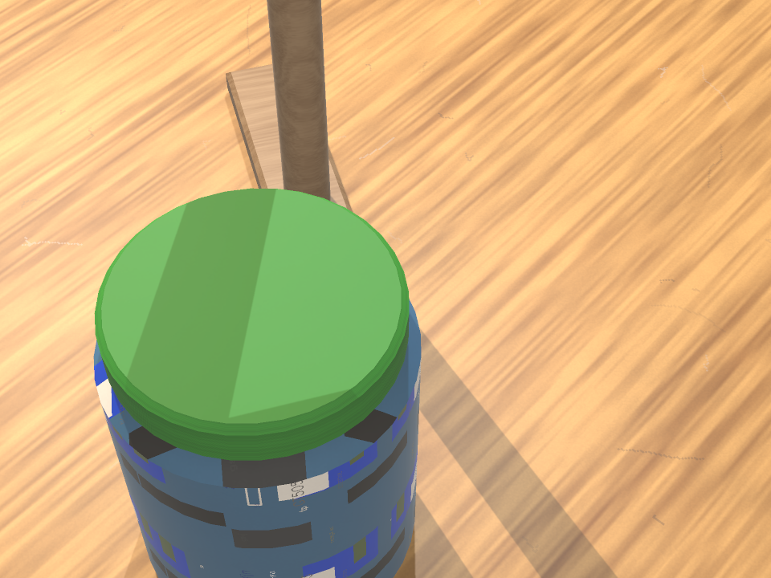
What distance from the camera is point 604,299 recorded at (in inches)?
18.06

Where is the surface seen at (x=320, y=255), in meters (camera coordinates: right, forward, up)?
(-0.016, 0.323, 0.009)

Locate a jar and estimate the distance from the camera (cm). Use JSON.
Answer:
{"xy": [263, 388], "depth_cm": 29.7}

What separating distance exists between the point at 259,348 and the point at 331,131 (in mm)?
223

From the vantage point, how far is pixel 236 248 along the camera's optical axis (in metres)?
0.33

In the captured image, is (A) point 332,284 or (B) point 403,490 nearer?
(A) point 332,284

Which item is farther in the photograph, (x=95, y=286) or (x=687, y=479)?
(x=95, y=286)

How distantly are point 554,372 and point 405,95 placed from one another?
149 mm

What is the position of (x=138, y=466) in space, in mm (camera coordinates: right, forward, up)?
(-62, 318, -45)

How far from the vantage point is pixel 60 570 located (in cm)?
39.2

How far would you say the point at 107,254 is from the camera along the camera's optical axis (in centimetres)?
47.2

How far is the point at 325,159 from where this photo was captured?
45.1cm

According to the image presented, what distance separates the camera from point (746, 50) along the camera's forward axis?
1.785ft

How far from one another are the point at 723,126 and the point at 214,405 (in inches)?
11.72

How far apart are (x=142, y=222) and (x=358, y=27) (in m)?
0.14

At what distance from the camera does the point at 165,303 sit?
1.028ft

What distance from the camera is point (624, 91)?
528mm

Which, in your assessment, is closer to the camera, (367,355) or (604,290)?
(367,355)
